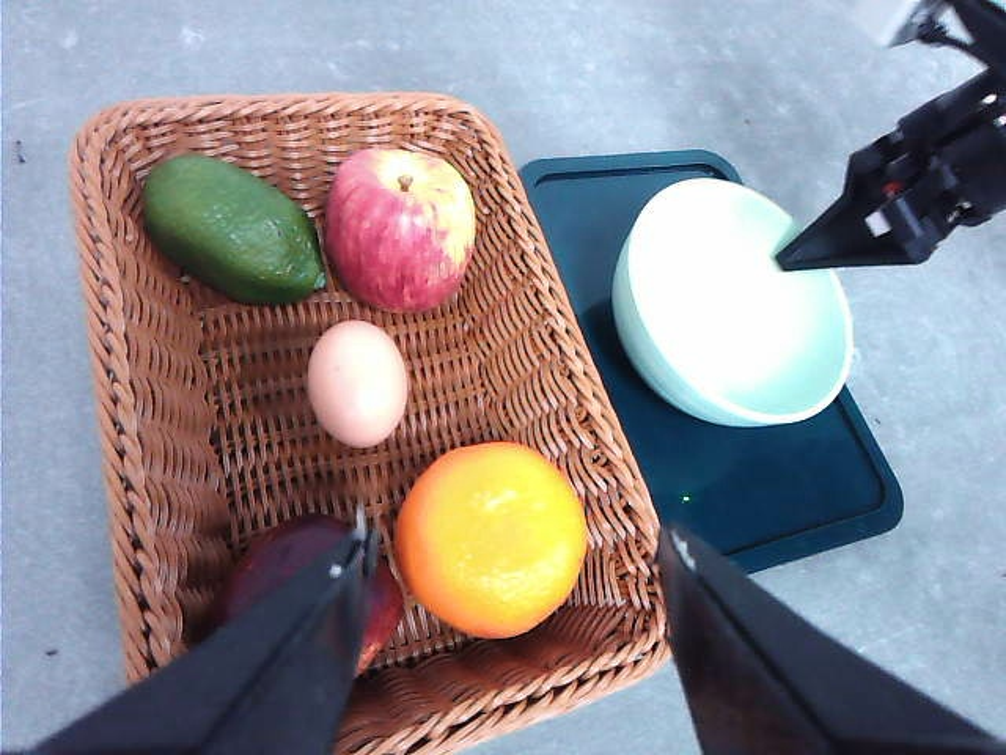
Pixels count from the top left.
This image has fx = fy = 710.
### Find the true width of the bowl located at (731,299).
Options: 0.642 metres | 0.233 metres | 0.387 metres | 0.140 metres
0.140 metres

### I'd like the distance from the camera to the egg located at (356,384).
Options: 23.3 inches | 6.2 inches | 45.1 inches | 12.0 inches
12.0 inches

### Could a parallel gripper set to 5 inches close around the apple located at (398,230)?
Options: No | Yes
Yes

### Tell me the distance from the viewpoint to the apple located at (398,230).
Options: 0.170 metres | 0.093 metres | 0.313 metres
0.313 metres

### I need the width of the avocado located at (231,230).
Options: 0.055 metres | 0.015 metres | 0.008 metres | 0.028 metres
0.055 metres

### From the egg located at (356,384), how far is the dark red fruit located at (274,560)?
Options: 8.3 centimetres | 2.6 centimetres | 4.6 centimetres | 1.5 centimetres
8.3 centimetres

